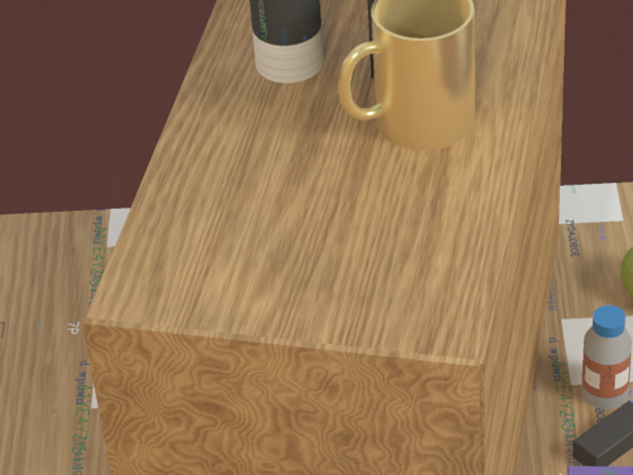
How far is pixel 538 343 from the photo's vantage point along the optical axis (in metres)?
1.961

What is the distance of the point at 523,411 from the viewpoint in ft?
6.123

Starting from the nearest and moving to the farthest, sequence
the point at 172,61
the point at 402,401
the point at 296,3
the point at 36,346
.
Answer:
the point at 402,401 → the point at 296,3 → the point at 36,346 → the point at 172,61

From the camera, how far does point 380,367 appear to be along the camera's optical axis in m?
1.503

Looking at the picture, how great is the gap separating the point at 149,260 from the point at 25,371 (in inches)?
17.49

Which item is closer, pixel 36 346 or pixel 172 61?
pixel 36 346

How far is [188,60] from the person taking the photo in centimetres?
353.4

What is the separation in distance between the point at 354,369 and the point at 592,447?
1.339 ft

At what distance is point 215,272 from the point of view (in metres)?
1.573

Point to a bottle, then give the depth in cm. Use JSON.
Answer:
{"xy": [606, 359], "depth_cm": 186.1}

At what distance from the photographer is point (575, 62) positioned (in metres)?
3.466

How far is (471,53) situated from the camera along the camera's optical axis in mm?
1633

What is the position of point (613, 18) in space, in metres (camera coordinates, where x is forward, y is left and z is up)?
(3.554, -0.524, 0.386)

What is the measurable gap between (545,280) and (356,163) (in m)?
0.378

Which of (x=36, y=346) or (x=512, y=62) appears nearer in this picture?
(x=512, y=62)

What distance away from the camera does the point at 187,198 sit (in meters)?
1.640

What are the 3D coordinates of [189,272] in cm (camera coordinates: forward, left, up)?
(157.4, 9.9, -2.7)

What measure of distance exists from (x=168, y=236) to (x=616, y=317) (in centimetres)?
47.0
